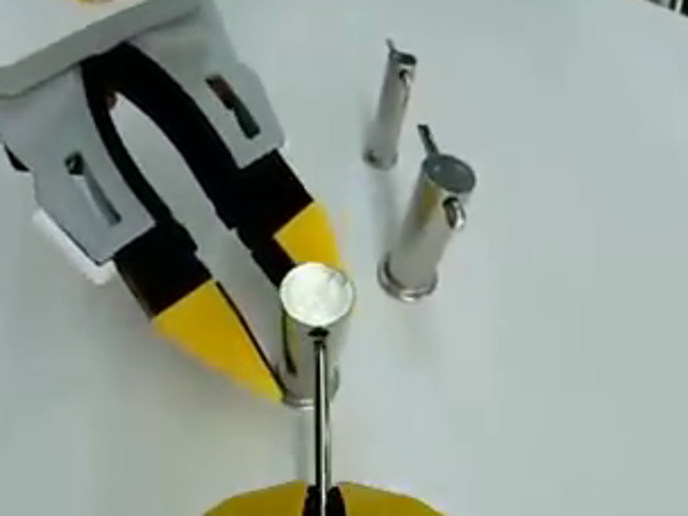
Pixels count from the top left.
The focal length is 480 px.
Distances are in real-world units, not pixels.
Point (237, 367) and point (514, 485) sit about 0.114 m from each other.
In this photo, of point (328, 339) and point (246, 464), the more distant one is point (246, 464).
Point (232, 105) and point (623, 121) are 0.311 m apart.
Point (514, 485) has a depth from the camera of 0.162 m.
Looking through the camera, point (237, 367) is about 0.141 m away.
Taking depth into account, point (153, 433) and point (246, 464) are 0.036 m apart.
